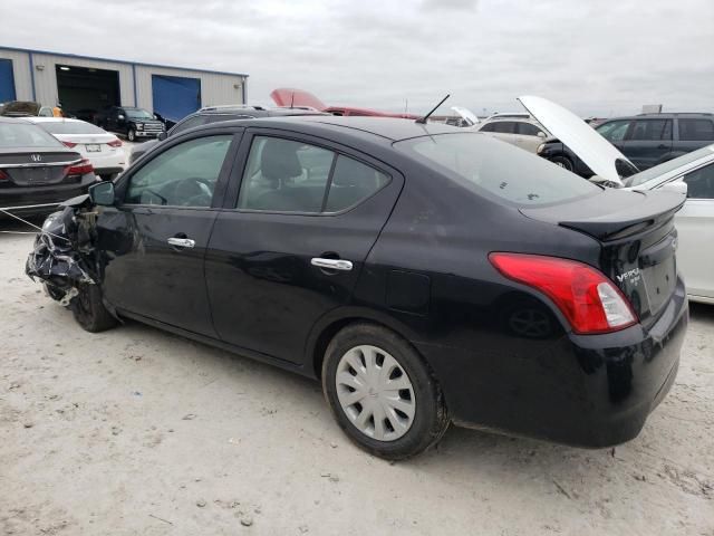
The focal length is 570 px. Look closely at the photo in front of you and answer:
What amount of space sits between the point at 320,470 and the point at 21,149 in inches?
250

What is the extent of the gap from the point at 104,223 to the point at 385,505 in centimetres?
268

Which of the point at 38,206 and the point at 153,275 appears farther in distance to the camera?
the point at 38,206

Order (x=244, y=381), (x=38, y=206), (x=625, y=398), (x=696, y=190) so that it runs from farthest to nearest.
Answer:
(x=38, y=206) → (x=696, y=190) → (x=244, y=381) → (x=625, y=398)

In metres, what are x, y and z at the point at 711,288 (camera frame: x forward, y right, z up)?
(4.40, 2.71, -0.16)

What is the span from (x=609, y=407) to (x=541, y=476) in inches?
26.9

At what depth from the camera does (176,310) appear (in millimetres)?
3516

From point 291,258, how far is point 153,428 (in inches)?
46.6

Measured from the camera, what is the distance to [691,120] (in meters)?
10.7

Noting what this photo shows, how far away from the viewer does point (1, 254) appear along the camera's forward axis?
6.46 metres

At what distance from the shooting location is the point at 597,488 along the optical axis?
8.49ft

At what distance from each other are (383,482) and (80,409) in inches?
69.8

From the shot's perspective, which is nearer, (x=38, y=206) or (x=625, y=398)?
(x=625, y=398)

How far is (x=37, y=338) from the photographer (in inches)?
164

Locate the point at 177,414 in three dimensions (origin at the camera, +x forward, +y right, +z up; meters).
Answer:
(3.17, -0.99, -0.81)

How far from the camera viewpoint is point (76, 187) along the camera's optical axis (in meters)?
7.52

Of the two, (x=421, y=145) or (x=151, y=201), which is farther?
(x=151, y=201)

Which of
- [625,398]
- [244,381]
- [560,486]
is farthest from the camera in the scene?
[244,381]

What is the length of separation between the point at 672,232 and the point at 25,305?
15.8 ft

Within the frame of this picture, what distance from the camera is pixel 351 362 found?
107 inches

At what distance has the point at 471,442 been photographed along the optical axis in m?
2.96

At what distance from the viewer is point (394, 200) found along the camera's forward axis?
8.52 feet

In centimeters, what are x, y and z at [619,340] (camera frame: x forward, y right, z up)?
(217, 99, -27)
